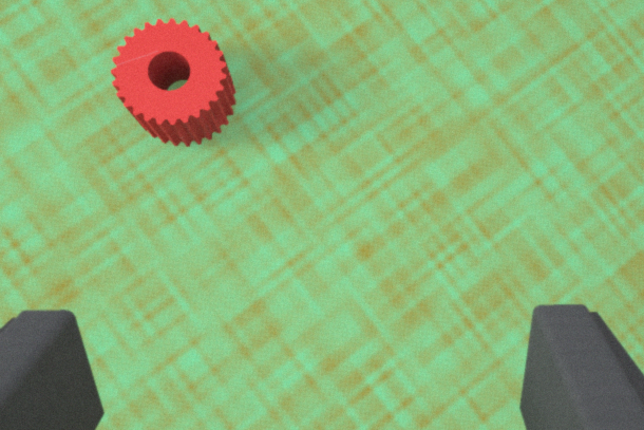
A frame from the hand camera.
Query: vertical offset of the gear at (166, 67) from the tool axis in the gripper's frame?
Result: up 1.3 centimeters
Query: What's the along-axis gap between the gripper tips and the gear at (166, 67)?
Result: 14.8 centimeters
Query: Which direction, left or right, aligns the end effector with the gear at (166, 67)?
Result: left
